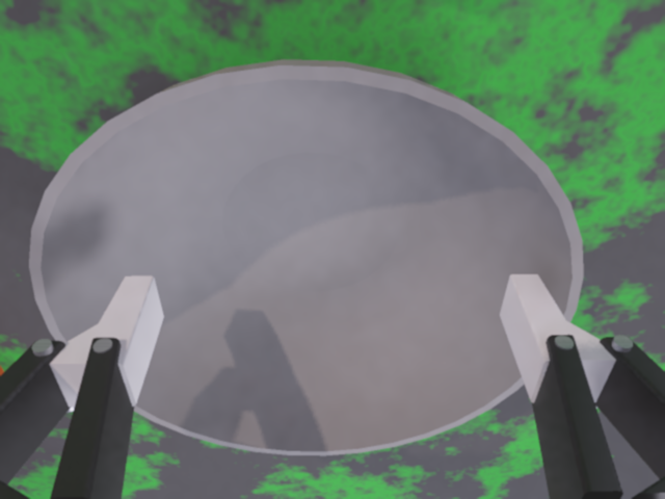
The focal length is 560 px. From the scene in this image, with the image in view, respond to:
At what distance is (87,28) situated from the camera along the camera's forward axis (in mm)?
157

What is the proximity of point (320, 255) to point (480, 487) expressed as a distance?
0.211m

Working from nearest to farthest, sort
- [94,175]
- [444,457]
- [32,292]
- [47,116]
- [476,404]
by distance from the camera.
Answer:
[94,175], [47,116], [476,404], [32,292], [444,457]

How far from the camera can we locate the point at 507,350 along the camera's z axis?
19.3 cm

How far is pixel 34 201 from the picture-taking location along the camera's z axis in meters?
0.195

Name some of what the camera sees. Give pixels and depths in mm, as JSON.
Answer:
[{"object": "bowl", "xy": [309, 253], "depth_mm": 207}]

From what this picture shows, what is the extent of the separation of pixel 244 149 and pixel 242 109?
0.066 ft

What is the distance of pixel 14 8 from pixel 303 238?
109 millimetres

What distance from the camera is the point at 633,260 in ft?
0.711

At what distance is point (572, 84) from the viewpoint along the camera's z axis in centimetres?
16.9

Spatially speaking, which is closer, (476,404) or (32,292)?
(476,404)

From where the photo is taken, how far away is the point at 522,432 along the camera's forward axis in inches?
11.70

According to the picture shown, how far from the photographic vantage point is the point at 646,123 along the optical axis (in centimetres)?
17.8

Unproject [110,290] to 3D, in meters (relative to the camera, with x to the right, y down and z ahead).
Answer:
(-0.073, 0.014, 0.186)

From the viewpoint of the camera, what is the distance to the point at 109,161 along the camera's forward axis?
0.149m

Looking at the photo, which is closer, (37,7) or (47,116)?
(37,7)

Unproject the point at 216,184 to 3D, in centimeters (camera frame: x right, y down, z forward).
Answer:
(-3.8, -2.1, 18.6)

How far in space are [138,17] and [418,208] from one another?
10.4cm
